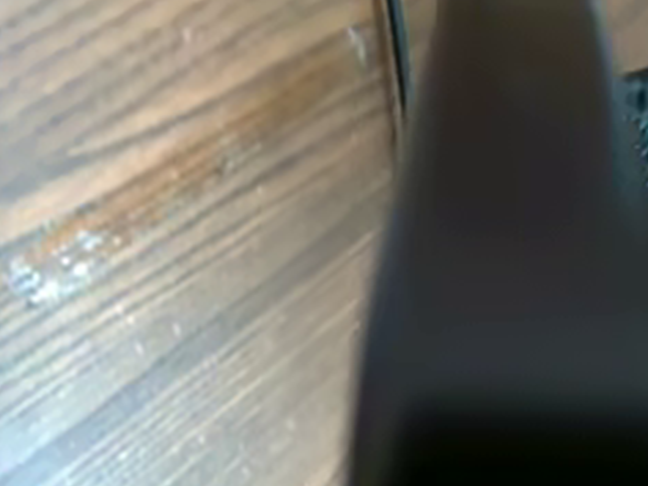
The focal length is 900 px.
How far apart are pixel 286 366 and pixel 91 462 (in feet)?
0.235

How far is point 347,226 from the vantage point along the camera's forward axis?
1.034 feet

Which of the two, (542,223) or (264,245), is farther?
(264,245)

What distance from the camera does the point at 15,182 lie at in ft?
0.762

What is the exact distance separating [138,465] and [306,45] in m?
0.139

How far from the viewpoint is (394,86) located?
0.309 m

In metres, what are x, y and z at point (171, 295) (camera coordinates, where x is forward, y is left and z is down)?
(0.274, 0.044, 0.015)

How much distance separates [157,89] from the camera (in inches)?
9.80

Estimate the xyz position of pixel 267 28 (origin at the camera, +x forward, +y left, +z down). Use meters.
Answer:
(0.267, 0.016, -0.064)

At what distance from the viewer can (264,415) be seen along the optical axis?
317mm

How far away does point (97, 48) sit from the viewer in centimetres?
23.4

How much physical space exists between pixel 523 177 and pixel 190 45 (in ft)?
0.688

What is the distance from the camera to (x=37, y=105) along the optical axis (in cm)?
22.9

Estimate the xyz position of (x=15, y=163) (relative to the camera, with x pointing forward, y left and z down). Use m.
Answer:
(0.231, 0.075, -0.020)

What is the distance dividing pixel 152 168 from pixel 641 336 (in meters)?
0.223

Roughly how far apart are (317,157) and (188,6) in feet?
0.229

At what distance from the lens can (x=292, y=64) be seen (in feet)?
0.909

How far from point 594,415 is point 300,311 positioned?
0.272 metres

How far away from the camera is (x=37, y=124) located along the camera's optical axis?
0.758 feet
